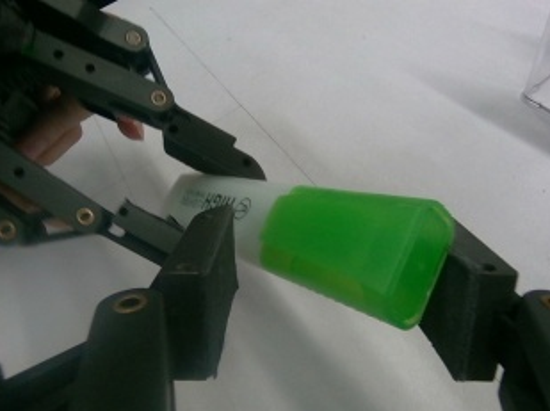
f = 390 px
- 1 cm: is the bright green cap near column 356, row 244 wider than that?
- Yes
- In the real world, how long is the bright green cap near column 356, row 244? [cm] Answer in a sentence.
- The span of the bright green cap near column 356, row 244 along its longest direction is 4.1 cm.
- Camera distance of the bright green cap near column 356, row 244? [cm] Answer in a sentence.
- The z-distance from the camera to the bright green cap near column 356, row 244 is 8.0 cm.
